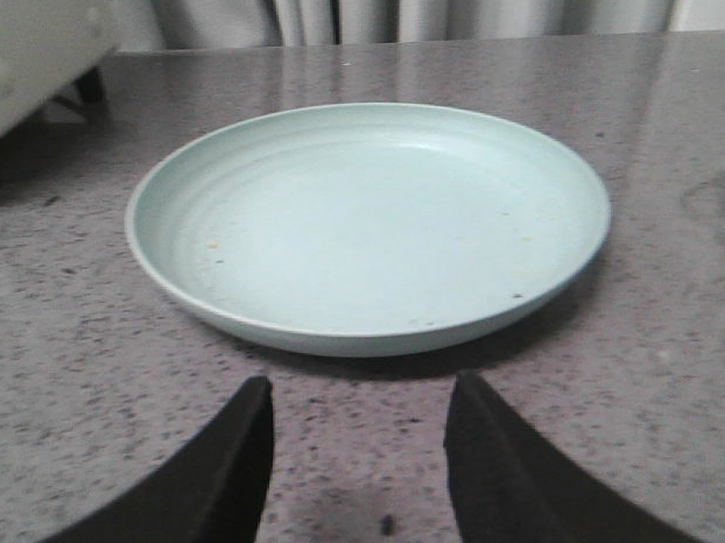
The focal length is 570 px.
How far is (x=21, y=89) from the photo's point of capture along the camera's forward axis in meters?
0.31

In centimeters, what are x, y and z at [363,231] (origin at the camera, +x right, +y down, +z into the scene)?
(0.0, -1.8, 26.2)

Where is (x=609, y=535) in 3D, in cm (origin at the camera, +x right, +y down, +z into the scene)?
(2.7, 2.9, 6.5)

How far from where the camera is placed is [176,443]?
17.3 centimetres

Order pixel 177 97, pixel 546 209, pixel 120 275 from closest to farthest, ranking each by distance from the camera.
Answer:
pixel 120 275
pixel 546 209
pixel 177 97

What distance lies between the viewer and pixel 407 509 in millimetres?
156

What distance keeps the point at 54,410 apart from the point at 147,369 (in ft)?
0.10

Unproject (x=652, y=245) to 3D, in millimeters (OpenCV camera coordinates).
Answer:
(128, -12, 257)

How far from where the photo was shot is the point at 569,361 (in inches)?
7.83

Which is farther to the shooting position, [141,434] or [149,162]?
[149,162]

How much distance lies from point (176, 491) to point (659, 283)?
21.6cm

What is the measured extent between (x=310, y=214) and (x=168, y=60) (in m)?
0.31

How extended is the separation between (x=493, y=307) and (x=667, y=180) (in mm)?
155

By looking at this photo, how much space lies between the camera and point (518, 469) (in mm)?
80

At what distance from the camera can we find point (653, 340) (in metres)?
0.21

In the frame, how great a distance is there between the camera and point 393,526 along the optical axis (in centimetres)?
15.2

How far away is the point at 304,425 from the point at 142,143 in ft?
0.82

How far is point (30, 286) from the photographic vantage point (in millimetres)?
237

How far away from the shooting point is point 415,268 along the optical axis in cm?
23.9

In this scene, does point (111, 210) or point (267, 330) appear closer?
point (267, 330)

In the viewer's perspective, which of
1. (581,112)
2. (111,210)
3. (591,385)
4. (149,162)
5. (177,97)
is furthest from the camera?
(177,97)

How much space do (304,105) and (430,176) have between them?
0.15 metres

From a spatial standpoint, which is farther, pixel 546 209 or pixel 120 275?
pixel 546 209
